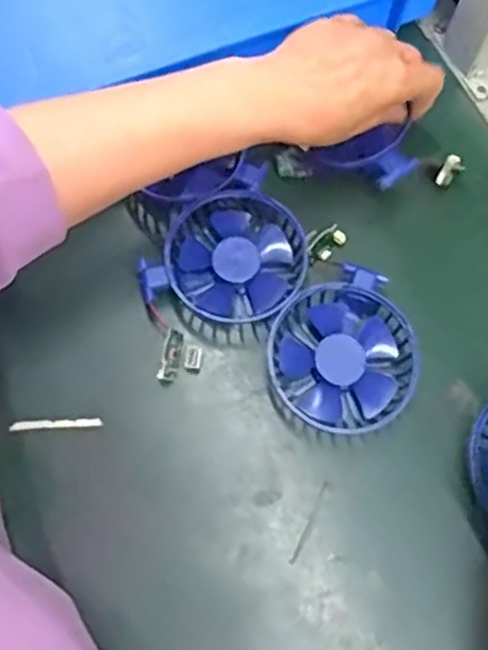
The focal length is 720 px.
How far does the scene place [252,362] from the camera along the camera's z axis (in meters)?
0.46

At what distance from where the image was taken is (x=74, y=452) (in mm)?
444

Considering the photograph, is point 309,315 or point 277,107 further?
point 309,315

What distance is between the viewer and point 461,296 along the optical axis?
0.47 meters

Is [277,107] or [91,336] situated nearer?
[277,107]

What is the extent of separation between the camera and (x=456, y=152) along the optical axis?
495 millimetres

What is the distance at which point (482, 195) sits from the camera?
1.617 feet

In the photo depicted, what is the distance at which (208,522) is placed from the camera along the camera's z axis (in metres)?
0.44

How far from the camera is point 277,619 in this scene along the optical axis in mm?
427

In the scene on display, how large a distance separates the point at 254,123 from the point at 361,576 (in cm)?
26.4

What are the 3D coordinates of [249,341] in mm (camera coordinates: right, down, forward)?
(4, 9, 474)

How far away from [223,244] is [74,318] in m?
0.11

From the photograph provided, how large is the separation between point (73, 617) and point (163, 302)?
17.9 centimetres

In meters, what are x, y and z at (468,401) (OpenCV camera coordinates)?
(0.138, 0.045, 0.455)

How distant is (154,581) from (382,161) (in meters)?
0.28

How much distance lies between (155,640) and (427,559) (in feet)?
0.52

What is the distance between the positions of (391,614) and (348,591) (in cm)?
2.6

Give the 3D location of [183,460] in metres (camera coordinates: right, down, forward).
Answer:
(-0.036, 0.077, 0.446)

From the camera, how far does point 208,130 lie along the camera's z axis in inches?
15.45

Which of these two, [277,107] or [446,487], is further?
[446,487]

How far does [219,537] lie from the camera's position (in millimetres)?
436
